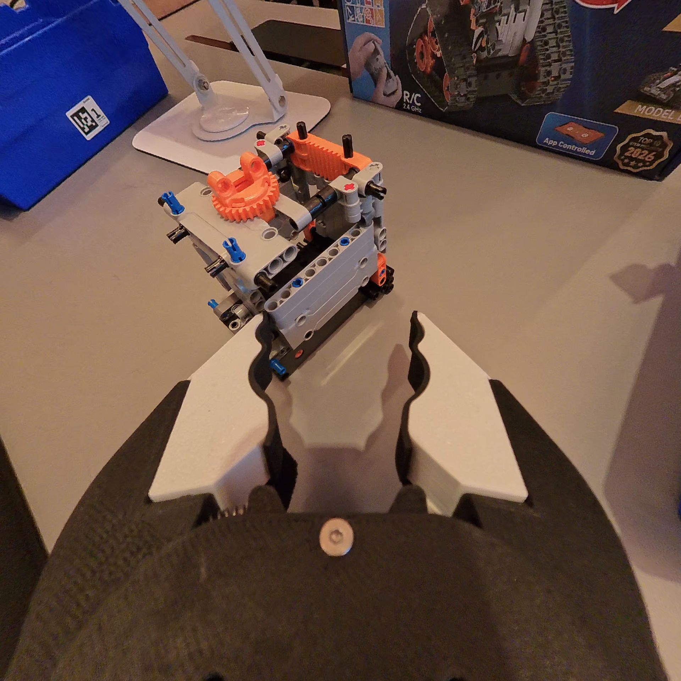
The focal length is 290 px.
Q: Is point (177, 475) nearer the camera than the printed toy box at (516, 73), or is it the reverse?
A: Point (177, 475).
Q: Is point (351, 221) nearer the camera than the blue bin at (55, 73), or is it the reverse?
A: Point (351, 221).
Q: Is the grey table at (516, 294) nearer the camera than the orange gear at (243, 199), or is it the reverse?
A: The orange gear.
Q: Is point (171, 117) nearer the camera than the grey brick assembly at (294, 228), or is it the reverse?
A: The grey brick assembly at (294, 228).
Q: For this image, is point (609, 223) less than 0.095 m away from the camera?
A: Nope.
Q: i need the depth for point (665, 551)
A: 12.6 cm.
